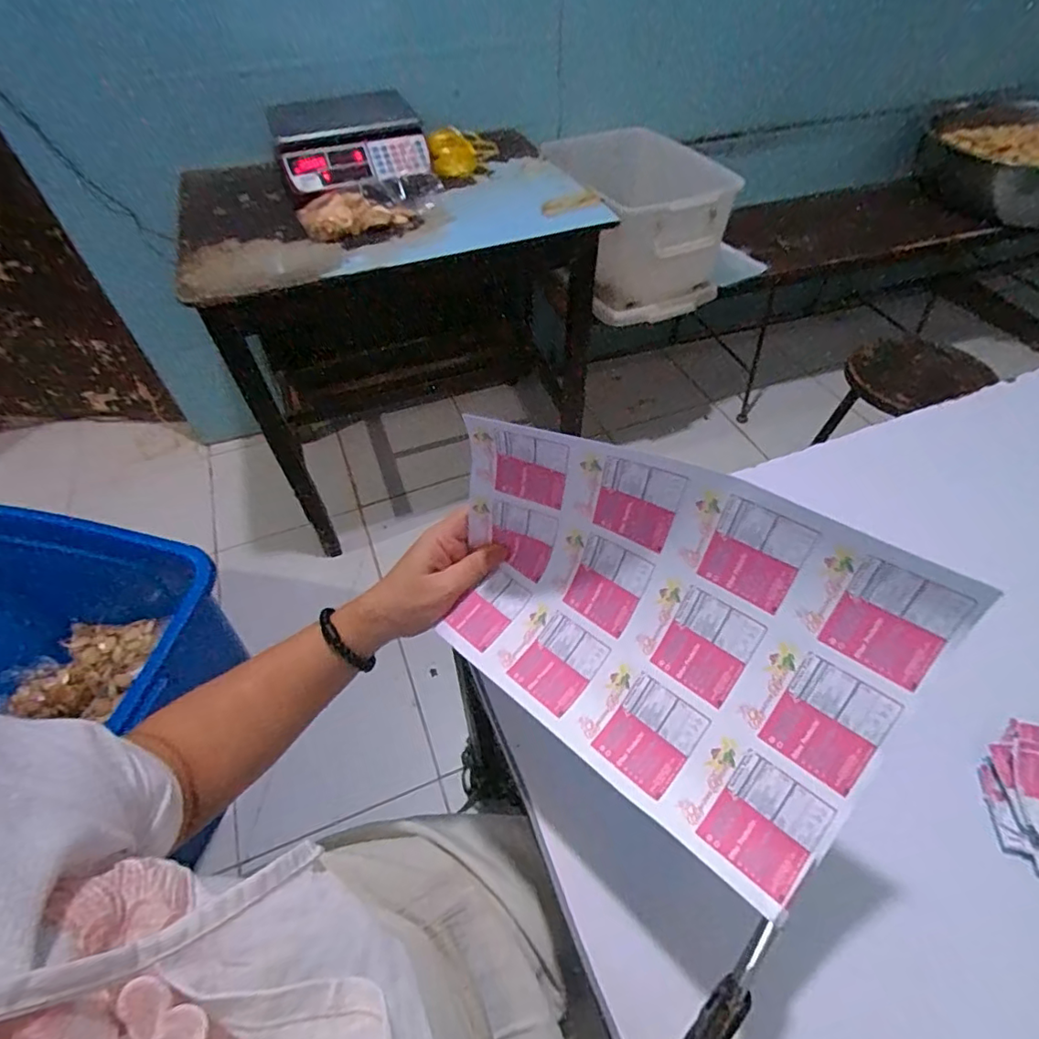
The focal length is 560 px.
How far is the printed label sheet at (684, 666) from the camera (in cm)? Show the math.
Opposite edges: (463, 419), (899, 720)
True size ≈ 32.6 cm
Size in pixels = √((899 − 463)² + (720 − 419)²) = 530 px
Depth = focal length × true size ÷ size in pixels = 560 × 32.6 ÷ 530 = 34.4 cm
